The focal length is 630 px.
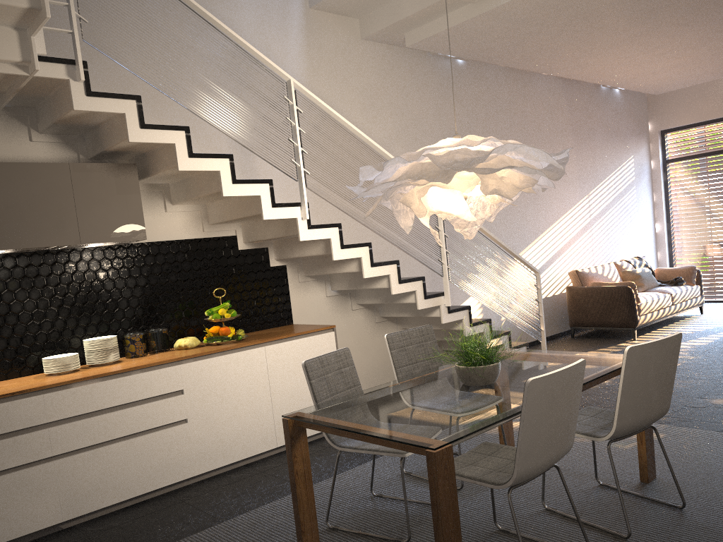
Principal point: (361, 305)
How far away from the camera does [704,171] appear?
10093mm

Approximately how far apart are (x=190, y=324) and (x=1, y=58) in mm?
2283

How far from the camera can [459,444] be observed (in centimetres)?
367

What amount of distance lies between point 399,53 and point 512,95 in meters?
2.02

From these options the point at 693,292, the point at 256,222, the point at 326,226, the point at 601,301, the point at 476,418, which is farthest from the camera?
the point at 693,292

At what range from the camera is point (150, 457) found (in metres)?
4.11

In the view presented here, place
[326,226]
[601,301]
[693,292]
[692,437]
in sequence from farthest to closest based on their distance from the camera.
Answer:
[693,292], [601,301], [326,226], [692,437]

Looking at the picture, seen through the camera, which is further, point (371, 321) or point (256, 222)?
point (371, 321)

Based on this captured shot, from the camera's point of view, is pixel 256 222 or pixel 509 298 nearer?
pixel 256 222

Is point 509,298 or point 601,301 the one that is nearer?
point 509,298

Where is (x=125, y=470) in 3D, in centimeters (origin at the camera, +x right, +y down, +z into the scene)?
(-151, 106, 400)

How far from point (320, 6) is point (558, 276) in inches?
189

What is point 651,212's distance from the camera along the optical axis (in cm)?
1050

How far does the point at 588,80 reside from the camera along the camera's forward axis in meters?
8.49

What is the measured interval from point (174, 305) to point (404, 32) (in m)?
3.52

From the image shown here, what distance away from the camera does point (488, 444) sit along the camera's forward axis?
10.0 ft

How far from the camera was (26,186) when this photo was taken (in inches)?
152

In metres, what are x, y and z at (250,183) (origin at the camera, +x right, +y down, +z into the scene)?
(-0.76, -0.84, 4.29)

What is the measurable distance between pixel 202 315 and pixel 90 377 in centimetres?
128

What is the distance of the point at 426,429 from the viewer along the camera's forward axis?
256cm

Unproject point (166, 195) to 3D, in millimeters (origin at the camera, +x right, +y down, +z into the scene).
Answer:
(-1498, -844, 4815)

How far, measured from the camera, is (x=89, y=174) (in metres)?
4.11

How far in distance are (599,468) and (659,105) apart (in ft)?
28.0
